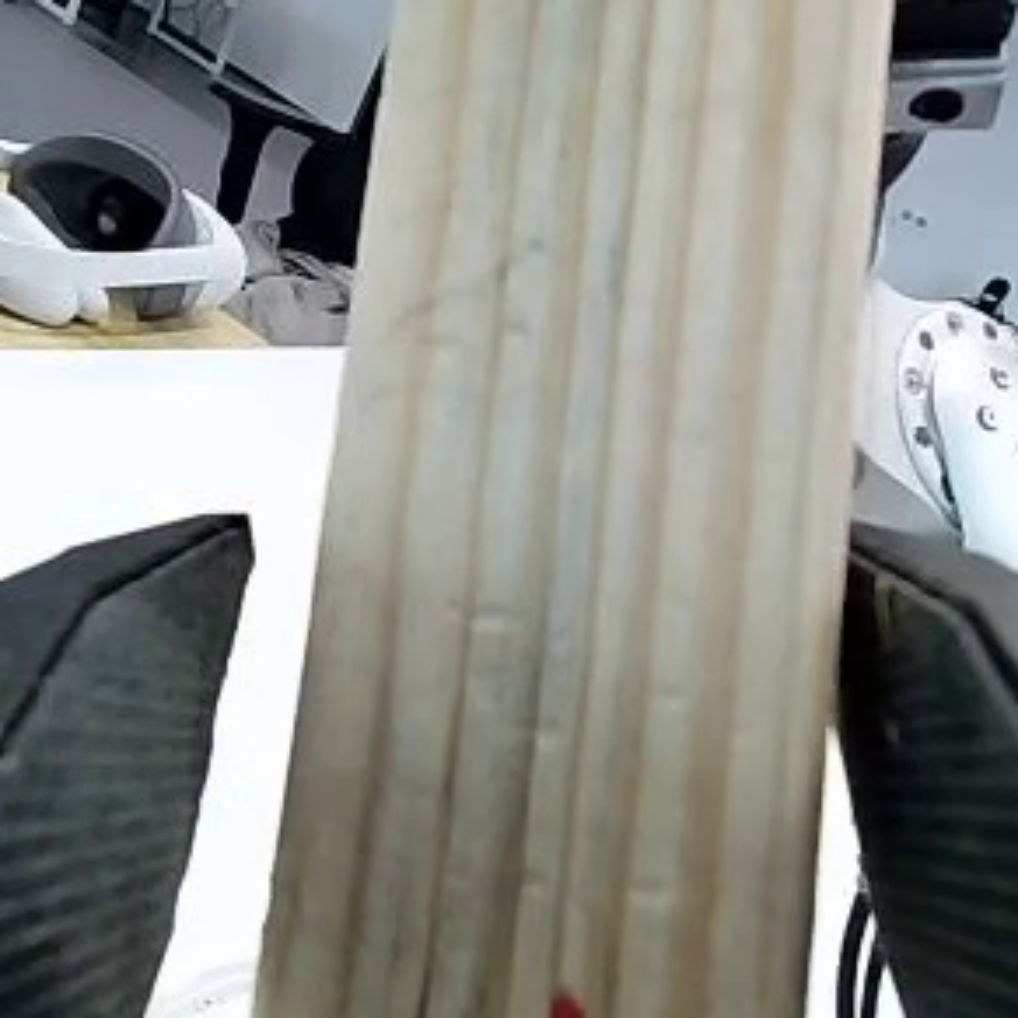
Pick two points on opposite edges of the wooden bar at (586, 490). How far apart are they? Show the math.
Real size ≈ 4.0 cm
Opposite edges: (335, 469), (844, 513)
Size in pixels = √((844 - 335)² + (513 - 469)²) = 511 px
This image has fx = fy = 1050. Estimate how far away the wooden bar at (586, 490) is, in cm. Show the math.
Depth = focal length · real size / size in pixels = 1050 · 4.0 / 511 = 8.2 cm
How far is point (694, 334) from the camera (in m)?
0.080
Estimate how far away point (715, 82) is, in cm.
8.2
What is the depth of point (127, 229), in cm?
85.6
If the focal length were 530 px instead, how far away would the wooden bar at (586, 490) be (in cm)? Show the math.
Depth = focal length · real size / size in pixels = 530 · 4.0 / 511 = 4.1 cm
